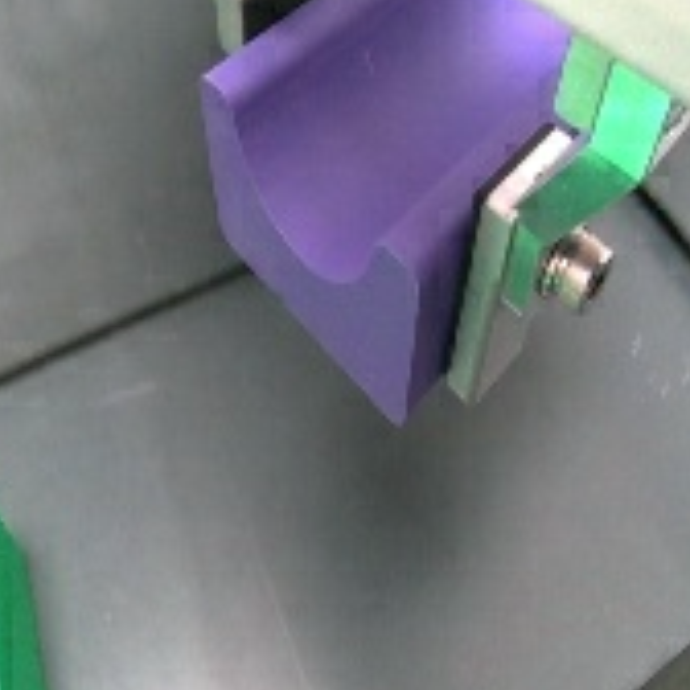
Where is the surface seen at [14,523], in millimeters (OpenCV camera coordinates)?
(-135, 55, 256)

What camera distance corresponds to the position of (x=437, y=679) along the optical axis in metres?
0.236

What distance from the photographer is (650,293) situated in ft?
1.077

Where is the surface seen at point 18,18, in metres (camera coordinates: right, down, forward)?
(-0.137, -0.103, 0.269)

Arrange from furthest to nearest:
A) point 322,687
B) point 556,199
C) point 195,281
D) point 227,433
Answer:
point 195,281 → point 227,433 → point 322,687 → point 556,199

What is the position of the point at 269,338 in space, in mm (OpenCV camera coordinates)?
(-36, -2, 305)

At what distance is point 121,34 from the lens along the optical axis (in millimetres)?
284

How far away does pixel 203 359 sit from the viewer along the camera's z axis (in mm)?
298

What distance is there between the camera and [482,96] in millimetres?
168

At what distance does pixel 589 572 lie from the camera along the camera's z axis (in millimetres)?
258

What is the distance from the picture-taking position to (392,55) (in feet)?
0.563

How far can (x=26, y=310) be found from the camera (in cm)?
28.3

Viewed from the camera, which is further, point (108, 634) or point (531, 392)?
point (531, 392)

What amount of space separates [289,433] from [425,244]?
0.173 metres

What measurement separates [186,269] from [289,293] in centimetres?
16.2

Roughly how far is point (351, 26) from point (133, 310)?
7.12 inches

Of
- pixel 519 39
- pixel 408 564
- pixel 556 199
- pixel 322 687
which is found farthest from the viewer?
pixel 408 564

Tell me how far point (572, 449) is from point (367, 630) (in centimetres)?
11.1

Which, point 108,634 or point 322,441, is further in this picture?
point 322,441

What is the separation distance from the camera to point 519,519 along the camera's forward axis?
268mm

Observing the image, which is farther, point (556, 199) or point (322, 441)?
point (322, 441)

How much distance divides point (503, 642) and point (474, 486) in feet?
0.166

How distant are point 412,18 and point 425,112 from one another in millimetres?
23
